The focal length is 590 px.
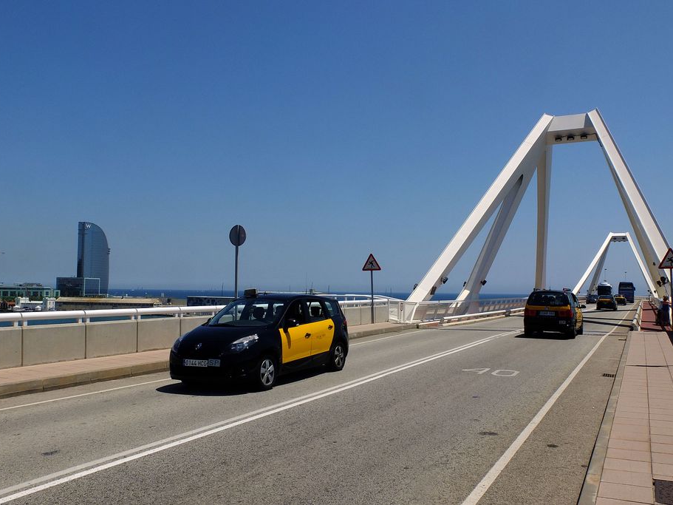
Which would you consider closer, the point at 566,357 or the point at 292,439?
the point at 292,439

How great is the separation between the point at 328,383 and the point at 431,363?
3871mm

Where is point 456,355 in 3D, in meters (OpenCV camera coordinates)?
(3.22, 2.74, 15.82)

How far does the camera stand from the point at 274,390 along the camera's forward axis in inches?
404

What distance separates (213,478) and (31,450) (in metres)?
2.34

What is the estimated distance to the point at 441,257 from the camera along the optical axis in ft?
127

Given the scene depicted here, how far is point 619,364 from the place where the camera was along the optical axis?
14.0m

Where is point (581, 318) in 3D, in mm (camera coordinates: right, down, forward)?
(9971, 2683, 24085)

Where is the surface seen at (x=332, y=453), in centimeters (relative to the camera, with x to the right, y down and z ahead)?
(-5, 211, 624)

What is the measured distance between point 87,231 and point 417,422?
232ft

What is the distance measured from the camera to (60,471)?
5539 mm

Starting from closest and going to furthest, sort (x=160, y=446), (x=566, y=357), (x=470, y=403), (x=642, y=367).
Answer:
(x=160, y=446), (x=470, y=403), (x=642, y=367), (x=566, y=357)

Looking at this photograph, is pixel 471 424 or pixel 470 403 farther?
pixel 470 403

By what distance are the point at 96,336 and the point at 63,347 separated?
0.80 meters

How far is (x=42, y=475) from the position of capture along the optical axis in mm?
5403

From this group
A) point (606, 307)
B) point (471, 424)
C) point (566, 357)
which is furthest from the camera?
point (606, 307)

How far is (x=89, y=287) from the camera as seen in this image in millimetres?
56628

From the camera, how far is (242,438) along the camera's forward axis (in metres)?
6.81

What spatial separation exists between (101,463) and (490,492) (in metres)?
3.66

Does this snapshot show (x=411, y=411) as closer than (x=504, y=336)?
Yes

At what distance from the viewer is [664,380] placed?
37.1 feet

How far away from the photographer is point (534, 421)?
809cm

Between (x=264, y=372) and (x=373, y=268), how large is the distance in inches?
596
